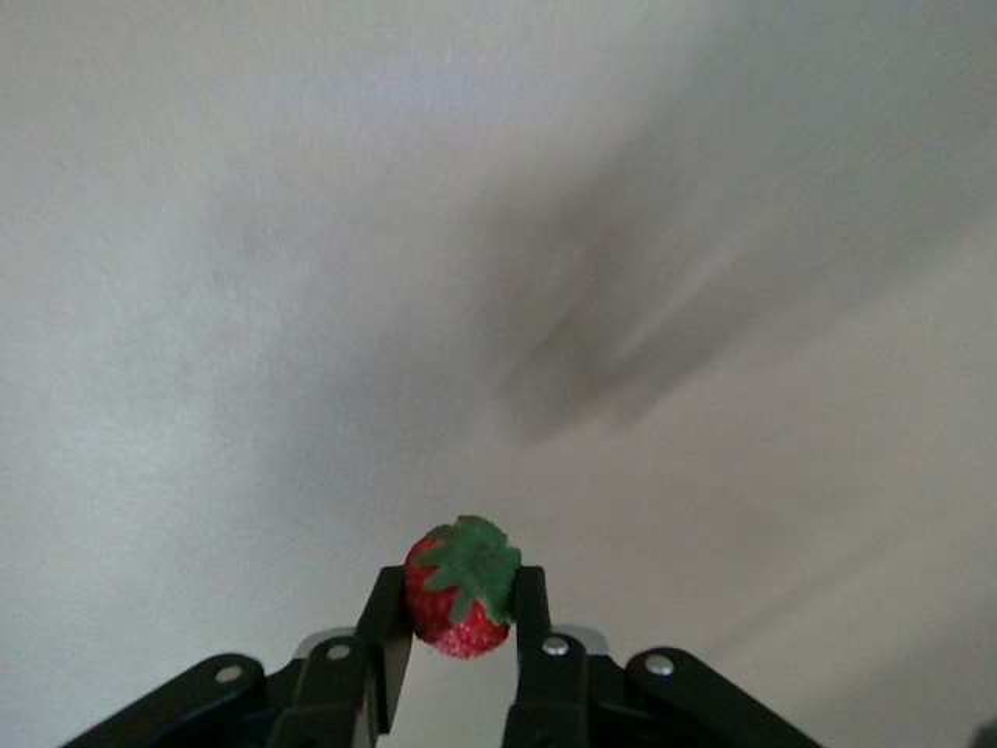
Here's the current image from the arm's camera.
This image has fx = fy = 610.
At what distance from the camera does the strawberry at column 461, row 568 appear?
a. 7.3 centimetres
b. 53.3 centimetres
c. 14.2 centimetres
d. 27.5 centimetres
c
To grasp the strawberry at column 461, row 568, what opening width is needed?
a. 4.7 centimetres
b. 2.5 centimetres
b
